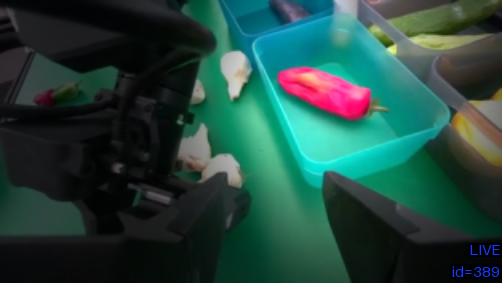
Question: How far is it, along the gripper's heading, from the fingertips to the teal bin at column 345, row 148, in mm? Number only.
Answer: 158

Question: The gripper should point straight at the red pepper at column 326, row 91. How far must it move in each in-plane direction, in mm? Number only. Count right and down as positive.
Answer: [74, -8]

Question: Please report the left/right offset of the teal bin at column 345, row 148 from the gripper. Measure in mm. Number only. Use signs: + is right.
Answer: 92

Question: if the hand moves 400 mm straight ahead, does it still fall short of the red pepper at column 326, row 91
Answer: no

